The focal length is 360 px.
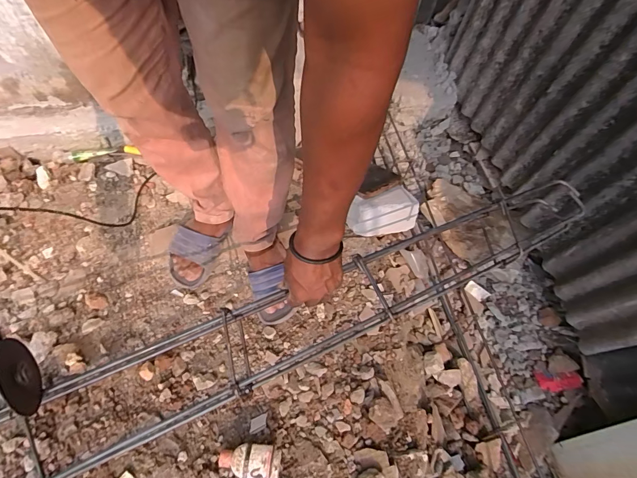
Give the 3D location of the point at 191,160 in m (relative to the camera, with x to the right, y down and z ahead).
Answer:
(-0.246, -0.152, 0.690)

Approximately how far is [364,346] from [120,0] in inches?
30.26

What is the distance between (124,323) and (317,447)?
0.480 m

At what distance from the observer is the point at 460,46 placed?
1.228m

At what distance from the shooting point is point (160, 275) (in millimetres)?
856

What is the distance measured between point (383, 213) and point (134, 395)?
71.2 cm

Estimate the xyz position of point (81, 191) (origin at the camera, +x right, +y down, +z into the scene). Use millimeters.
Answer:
(-667, -135, 1003)

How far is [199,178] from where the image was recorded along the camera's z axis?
72.8cm

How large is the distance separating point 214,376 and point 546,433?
37.48 inches

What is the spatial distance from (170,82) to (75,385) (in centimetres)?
55.5

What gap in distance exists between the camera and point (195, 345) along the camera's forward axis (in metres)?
0.740

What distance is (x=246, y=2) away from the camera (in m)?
0.402

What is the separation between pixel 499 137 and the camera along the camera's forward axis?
115.1cm

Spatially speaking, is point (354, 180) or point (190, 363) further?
point (190, 363)

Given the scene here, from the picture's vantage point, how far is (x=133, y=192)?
3.399 feet

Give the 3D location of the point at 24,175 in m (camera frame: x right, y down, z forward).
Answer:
(-0.772, -0.168, 0.935)

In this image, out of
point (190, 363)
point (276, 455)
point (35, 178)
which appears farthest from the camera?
point (35, 178)

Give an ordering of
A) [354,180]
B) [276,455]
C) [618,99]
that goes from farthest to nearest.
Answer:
[618,99] > [276,455] > [354,180]

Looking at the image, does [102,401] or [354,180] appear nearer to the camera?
[354,180]

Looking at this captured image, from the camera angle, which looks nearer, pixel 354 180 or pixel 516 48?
pixel 354 180

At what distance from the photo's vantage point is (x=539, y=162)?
1.027 meters

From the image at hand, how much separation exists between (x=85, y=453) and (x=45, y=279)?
17.60 inches

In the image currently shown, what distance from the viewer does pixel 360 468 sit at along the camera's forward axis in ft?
2.250
